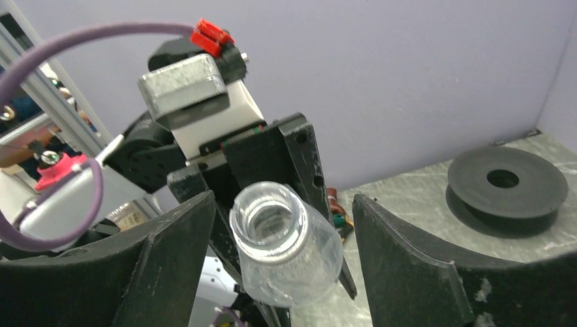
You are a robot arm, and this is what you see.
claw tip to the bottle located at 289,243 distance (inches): 1.4
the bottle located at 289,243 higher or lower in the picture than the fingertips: lower
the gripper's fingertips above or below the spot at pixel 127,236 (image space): above
